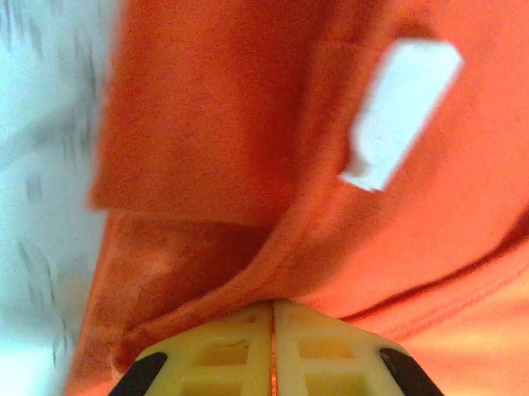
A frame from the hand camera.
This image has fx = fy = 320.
length the white label at pixel 403,111 please
Use meters. Number only.
0.036

Distance between the white label at pixel 403,111 and the pale table at pixel 41,181 please
Use meters. Number only.
0.083

